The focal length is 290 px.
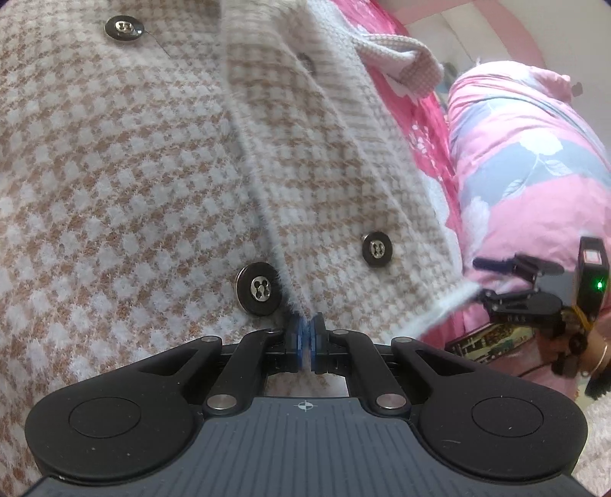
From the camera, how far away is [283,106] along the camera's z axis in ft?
0.55

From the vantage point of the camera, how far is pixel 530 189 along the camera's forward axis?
387 mm

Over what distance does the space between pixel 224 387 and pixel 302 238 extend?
10.4 centimetres

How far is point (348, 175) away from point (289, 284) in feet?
0.28

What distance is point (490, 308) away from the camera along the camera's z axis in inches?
10.10

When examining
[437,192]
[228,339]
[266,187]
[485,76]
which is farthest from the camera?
[485,76]

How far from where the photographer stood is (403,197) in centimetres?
24.0

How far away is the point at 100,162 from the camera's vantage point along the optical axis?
0.10 meters

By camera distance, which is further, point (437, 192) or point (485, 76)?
point (485, 76)

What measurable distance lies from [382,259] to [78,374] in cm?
18.4

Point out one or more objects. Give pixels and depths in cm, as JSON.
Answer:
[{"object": "dark button", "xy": [259, 288], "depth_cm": 14.5}, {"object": "houndstooth cardigan", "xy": [160, 183], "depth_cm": 11.8}]

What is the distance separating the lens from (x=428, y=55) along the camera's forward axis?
49.8 centimetres

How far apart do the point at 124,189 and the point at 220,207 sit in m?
0.05

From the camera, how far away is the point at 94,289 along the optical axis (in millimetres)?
88

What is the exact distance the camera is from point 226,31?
0.14m

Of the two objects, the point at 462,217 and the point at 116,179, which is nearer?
the point at 116,179

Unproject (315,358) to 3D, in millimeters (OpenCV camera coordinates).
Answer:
(4, 38, 101)

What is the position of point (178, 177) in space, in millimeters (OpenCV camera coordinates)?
(-61, -36, 125)
